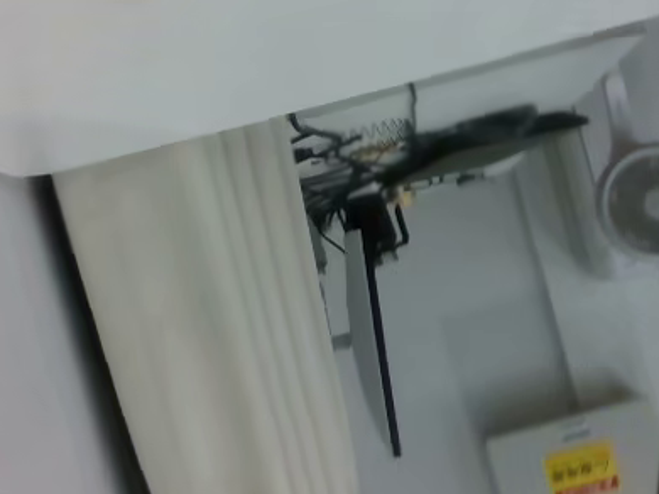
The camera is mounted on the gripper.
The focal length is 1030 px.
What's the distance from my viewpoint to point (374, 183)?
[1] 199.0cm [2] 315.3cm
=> [1]
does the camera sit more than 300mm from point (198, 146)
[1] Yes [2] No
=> [1]
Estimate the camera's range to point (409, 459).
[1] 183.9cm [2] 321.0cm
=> [2]
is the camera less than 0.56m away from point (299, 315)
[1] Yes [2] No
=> [2]
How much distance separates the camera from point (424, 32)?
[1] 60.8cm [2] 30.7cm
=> [1]
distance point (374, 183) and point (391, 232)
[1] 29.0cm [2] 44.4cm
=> [1]
